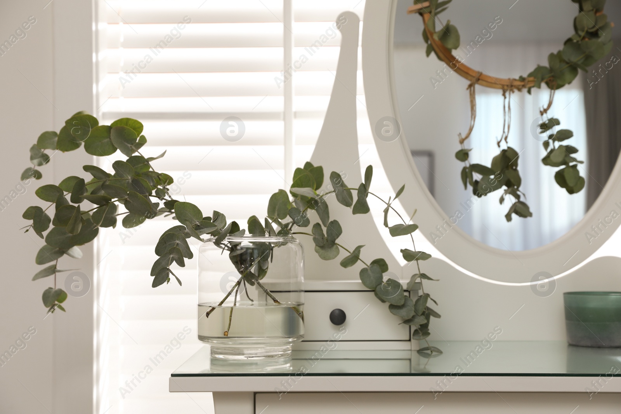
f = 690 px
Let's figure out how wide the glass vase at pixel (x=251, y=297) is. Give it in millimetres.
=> Around 155 millimetres across.
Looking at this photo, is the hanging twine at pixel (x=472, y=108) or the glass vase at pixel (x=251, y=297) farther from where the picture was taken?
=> I think the hanging twine.
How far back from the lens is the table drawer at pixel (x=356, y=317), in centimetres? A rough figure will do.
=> I'd estimate 113 centimetres.
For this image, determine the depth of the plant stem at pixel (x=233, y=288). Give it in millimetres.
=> Depth: 1023 millimetres.
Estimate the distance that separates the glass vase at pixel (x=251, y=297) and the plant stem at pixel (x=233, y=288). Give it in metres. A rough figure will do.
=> Just about 0.07 metres.
